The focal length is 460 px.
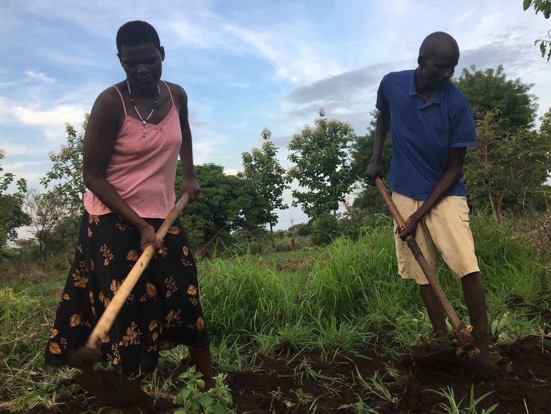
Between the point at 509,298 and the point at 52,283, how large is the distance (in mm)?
9439

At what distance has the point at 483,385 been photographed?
244 cm

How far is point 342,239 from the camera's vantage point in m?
4.85

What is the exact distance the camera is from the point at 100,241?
2205mm

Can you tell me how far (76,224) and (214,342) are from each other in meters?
12.3

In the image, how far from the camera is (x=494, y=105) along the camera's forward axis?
22.2 m

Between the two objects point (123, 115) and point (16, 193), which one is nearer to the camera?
point (123, 115)

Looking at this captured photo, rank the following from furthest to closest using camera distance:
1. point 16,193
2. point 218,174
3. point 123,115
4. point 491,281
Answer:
point 218,174, point 16,193, point 491,281, point 123,115

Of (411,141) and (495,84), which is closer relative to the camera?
(411,141)

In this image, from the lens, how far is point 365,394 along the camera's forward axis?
2.52 meters

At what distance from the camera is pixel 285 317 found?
141 inches

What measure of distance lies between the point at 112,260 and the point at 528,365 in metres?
2.42

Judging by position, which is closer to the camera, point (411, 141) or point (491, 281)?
point (411, 141)

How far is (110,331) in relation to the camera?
2.22 meters

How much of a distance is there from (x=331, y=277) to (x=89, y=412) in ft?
6.81

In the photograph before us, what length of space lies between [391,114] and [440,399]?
1.65 metres

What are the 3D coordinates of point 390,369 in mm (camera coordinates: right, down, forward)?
(652, 923, 2604)

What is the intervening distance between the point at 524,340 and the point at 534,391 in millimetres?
674

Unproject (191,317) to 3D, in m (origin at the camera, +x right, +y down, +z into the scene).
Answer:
(-0.44, 0.58, 2.41)

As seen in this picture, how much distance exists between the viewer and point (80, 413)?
7.93 ft

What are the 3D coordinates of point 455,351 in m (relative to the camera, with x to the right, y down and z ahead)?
(0.97, 0.77, 2.45)

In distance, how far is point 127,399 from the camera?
195 cm

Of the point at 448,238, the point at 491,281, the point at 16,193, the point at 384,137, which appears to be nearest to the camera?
the point at 448,238
